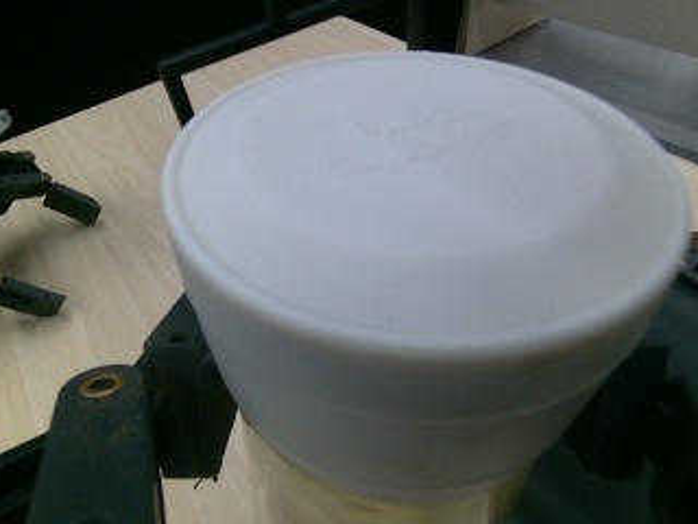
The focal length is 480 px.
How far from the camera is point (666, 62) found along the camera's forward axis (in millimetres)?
1890

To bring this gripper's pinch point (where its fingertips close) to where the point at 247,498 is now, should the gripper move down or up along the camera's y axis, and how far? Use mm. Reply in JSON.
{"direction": "down", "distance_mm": 109}

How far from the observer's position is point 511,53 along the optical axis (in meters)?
2.026

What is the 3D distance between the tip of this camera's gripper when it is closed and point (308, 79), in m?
0.053

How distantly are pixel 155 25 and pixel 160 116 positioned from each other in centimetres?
78.6

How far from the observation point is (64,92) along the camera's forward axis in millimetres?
1089

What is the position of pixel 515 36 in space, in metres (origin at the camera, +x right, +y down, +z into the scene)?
(0.744, -1.010, 2.123)

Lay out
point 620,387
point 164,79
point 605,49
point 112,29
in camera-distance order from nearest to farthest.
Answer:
1. point 620,387
2. point 164,79
3. point 112,29
4. point 605,49

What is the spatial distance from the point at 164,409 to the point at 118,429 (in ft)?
0.045

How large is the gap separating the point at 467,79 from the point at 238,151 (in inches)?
1.52

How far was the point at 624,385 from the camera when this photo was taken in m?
0.072

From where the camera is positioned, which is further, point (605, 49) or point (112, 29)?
point (605, 49)

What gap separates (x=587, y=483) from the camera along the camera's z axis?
0.223m

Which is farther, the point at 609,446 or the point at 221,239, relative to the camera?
the point at 609,446

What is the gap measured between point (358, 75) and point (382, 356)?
0.165 feet

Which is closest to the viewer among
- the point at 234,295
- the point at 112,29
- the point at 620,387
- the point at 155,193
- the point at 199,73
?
the point at 234,295

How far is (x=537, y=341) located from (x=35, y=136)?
1.897 ft

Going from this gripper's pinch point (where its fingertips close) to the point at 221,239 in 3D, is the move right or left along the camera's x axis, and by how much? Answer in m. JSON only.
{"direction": "left", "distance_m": 0.021}

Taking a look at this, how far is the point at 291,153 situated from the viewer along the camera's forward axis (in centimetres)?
6.3

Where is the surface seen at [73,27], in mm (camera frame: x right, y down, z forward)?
(-601, -511, 1012)

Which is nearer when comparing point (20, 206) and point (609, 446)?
point (609, 446)

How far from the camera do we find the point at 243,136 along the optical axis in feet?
0.216

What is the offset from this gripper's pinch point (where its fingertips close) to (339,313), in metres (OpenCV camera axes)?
(-0.007, -0.001, -0.066)

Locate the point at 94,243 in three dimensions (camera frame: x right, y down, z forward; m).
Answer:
(-0.199, -0.015, 0.366)

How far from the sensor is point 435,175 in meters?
0.060

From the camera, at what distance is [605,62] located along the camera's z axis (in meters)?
1.918

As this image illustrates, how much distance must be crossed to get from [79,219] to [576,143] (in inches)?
15.58
